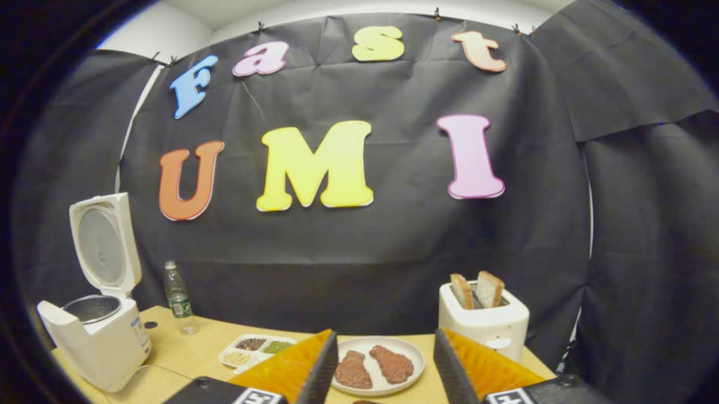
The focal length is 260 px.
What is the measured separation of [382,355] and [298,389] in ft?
1.374

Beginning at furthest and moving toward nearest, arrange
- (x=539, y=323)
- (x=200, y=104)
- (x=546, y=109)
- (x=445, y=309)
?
(x=200, y=104)
(x=546, y=109)
(x=539, y=323)
(x=445, y=309)

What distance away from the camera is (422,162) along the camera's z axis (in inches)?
27.35

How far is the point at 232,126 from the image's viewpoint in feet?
2.535

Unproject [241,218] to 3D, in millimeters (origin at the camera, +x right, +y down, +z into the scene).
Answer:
(-369, 47, 720)

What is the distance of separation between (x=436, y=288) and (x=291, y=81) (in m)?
0.917

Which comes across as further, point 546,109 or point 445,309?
point 546,109

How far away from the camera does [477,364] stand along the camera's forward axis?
82 millimetres

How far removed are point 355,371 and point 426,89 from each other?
34.95 inches

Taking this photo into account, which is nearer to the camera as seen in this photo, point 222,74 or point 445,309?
point 445,309

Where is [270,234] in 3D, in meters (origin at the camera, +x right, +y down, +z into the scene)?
(-0.263, 0.101, 0.705)

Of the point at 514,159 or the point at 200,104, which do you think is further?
the point at 200,104

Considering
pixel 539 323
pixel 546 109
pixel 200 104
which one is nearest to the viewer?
pixel 539 323

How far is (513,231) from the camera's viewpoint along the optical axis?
2.108 feet

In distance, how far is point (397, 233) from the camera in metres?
0.668

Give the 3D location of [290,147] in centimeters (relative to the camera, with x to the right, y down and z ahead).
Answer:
(-21.8, -19.9, 75.5)

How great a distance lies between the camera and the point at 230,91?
0.791 metres

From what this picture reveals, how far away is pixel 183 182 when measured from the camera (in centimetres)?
74.7

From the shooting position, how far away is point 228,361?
0.360m

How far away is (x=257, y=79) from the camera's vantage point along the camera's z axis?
795 mm

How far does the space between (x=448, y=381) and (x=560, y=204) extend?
810 millimetres

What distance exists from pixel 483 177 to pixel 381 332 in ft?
1.930

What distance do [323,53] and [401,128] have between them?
489 millimetres
